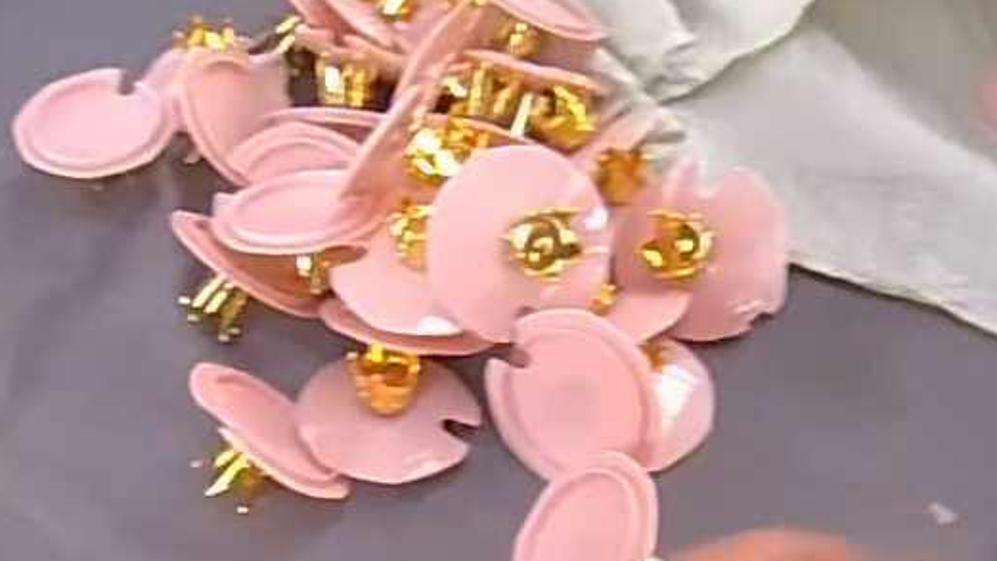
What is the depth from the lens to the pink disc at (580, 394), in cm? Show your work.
Opposite edges: (486, 396), (655, 396)
Physical size across the line of sight ≈ 6.8 cm
Size in the image = 655 − 486 = 169 px
Focal length ≈ 1100 px
Distance from the camera = focal length × physical size ÷ size in the image = 1100 × 6.8 ÷ 169 = 44.3 cm
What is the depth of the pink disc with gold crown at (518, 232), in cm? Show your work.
Opposite edges: (507, 145), (505, 343)
Physical size across the line of sight ≈ 7.8 cm
Size in the image = √((507 − 505)² + (343 − 145)²) = 198 px
Distance from the camera = focal length × physical size ÷ size in the image = 1100 × 7.8 ÷ 198 = 43.3 cm
